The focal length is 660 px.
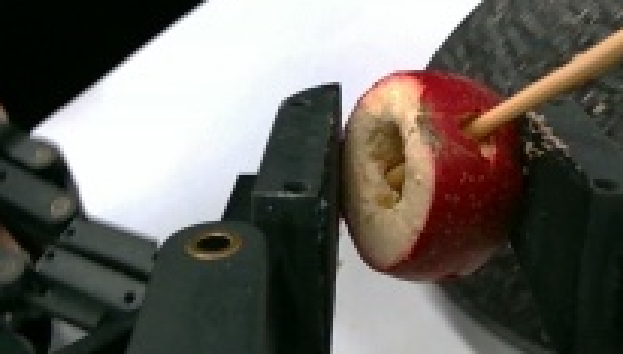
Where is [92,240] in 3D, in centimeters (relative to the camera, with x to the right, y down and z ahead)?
(-6.3, 1.8, 20.2)

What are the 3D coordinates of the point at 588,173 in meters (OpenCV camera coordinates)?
(0.032, 0.000, 0.072)

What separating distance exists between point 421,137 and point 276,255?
0.080 feet

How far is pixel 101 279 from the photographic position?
189 mm

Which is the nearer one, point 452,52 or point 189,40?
point 452,52

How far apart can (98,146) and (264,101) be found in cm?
15.1

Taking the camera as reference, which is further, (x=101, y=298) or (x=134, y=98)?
(x=134, y=98)

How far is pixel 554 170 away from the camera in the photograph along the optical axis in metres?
0.08

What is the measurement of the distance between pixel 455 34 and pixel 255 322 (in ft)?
0.78

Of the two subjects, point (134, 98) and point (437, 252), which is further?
point (134, 98)

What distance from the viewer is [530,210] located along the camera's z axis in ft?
0.29

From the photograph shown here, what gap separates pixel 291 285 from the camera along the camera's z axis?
7.6 centimetres

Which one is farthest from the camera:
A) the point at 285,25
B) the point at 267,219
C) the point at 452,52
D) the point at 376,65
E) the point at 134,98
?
the point at 134,98

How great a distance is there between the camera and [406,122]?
0.285ft

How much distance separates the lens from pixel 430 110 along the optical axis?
86 mm

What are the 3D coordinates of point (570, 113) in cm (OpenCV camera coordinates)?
(3.6, -0.9, 8.8)

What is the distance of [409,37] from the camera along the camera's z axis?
33.8 centimetres

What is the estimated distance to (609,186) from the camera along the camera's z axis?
0.233 ft

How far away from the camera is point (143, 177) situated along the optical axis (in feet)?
1.33

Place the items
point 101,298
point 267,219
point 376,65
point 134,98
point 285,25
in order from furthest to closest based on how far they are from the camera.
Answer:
point 134,98
point 285,25
point 376,65
point 101,298
point 267,219

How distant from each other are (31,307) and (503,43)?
193mm

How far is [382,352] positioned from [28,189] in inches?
4.79
